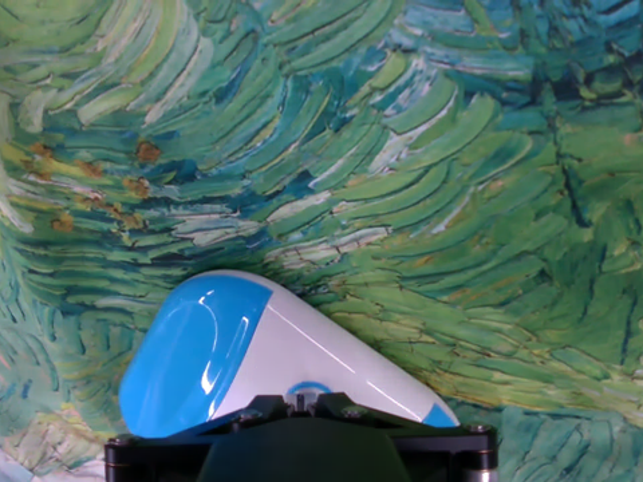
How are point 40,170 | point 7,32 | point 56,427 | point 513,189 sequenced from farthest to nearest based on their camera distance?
point 56,427
point 40,170
point 7,32
point 513,189

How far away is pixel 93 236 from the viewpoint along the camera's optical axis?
312mm

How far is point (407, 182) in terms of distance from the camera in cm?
24.7

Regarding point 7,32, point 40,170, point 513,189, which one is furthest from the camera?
point 40,170

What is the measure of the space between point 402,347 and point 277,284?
0.066m

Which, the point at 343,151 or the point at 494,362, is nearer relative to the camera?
the point at 343,151

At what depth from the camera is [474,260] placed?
254 mm

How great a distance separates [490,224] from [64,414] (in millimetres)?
311

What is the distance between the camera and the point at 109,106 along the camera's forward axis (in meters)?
0.270

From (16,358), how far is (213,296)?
18.8 cm

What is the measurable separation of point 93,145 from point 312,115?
11.2cm

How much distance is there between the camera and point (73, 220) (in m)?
0.311

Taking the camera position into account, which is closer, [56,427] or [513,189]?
[513,189]

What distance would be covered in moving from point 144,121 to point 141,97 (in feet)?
0.035

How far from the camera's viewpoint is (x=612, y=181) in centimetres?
22.2

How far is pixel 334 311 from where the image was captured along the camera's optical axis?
11.32 inches

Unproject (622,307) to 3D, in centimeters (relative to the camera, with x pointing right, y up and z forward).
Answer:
(11.9, -2.6, 24.4)

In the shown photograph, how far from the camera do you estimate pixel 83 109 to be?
0.276 m

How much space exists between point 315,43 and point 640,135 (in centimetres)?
12.0

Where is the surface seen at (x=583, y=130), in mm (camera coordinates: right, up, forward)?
(92, 39, 217)

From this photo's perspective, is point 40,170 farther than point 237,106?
Yes

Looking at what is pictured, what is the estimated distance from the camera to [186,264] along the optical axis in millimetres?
302

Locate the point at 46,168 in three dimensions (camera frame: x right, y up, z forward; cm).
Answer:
(-13.7, 3.6, 30.0)
